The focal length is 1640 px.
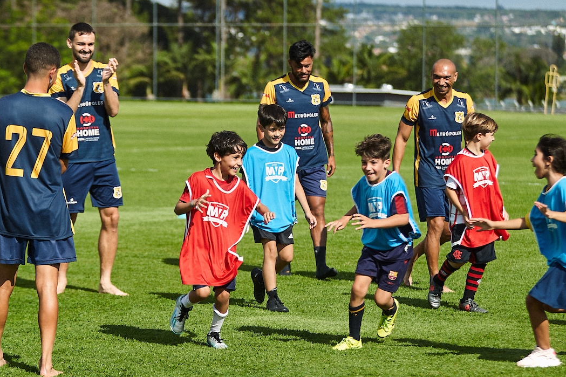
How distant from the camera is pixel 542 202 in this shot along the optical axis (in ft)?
34.1

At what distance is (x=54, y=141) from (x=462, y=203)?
418 centimetres

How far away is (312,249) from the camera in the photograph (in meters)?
19.8

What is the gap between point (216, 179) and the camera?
11452 millimetres

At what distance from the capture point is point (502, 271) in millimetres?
16772

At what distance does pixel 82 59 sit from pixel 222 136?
4.23 m

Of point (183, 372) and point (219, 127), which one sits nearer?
point (183, 372)

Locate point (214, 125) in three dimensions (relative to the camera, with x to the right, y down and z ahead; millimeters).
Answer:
(-2525, -2326, 60527)

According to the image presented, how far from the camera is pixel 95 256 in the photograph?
19.2m

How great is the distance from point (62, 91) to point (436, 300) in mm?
4040

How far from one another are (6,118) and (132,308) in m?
4.42

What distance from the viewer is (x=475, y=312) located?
13.6m

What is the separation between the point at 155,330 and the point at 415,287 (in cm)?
377

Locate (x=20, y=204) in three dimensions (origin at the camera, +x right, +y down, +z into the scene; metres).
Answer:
(-1.64, 0.10, 10.28)

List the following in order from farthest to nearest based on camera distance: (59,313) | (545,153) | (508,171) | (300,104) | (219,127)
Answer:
(219,127), (508,171), (300,104), (59,313), (545,153)

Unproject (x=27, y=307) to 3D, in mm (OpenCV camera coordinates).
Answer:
(-2238, 1043, 14366)

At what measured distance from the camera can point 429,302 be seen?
1410cm

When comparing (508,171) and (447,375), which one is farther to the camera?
(508,171)

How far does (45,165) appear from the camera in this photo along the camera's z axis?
10.3 metres

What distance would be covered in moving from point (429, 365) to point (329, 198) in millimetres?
16609

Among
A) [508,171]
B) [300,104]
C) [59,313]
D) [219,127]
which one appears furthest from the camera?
[219,127]

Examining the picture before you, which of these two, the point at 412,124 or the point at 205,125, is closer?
the point at 412,124

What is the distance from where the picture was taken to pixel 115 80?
15.7m
